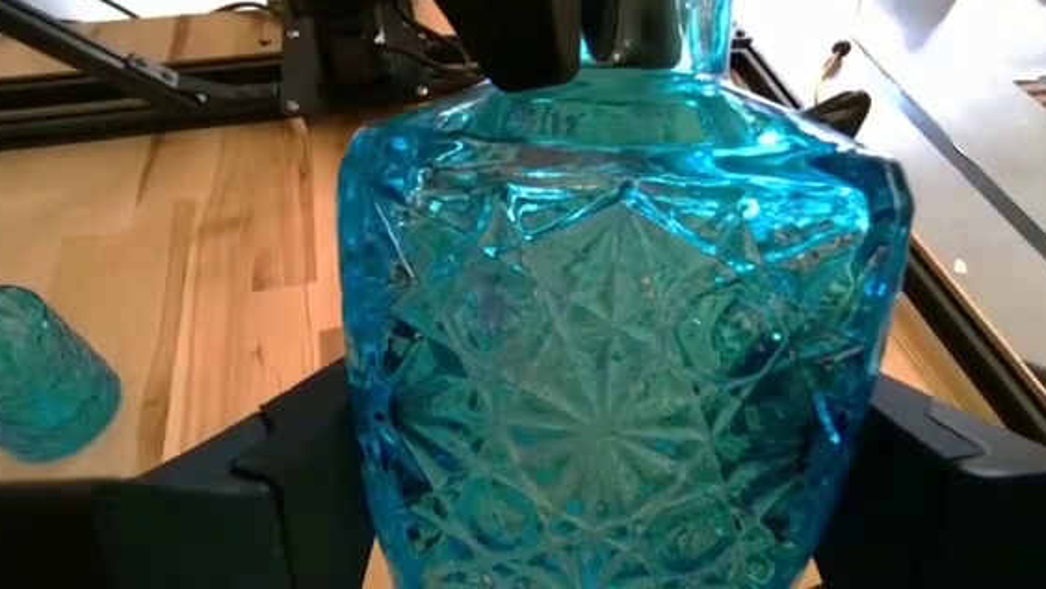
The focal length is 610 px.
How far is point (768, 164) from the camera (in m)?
0.068
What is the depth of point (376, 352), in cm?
7.5
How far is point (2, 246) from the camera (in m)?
0.424
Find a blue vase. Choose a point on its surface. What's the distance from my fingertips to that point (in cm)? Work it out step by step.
Where the fingertips would meet: pixel (580, 359), depth: about 10.9 cm
Blue vase: pixel (625, 238), depth: about 6.7 cm
Ahead = object depth - fingertip depth = 6.7 - 10.9 = -4.2 cm
Right of the fingertips: about 0.1 cm
Down from the fingertips: about -2.0 cm
Distance = sqrt(ahead^2 + right^2 + down^2) = sqrt((-4.2)^2 + 0.1^2 + (-2.0)^2) = 4.7 cm
